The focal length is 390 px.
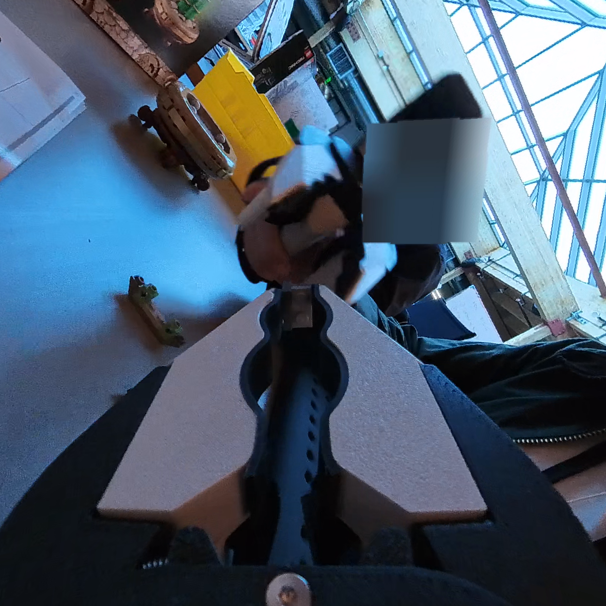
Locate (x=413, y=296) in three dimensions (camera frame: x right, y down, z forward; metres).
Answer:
(0.324, -0.008, 1.126)

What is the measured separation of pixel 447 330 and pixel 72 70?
1321 mm

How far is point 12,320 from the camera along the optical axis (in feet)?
0.491

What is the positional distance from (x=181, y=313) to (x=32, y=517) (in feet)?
0.681

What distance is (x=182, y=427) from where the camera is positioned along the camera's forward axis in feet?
0.254

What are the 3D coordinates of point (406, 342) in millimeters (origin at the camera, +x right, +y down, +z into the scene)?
(133, 54, 490)

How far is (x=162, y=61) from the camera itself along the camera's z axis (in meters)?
0.509

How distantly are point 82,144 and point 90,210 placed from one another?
0.067 m

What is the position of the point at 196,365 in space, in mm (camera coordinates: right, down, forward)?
(-26, 16, 95)

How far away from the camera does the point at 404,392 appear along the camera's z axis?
0.283 ft

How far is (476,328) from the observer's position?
4.004 meters

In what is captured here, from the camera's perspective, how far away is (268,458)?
0.789 feet

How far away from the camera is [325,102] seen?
1626 mm

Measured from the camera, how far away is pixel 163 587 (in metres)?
0.049

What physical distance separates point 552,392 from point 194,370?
0.389m

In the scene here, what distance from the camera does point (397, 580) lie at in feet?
0.162
